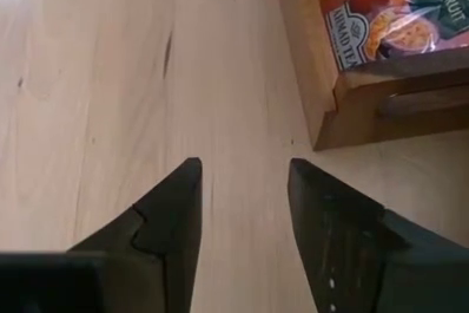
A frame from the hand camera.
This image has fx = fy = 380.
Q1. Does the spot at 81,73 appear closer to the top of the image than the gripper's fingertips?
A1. Yes.

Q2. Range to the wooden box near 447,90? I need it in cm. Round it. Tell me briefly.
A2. Roughly 13 cm from the viewpoint.

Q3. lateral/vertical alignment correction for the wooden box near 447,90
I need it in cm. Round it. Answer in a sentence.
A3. Move 7 cm right and 2 cm up.

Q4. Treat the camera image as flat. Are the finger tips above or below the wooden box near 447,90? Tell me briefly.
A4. The finger tips appear below the wooden box near 447,90 in the camera image.

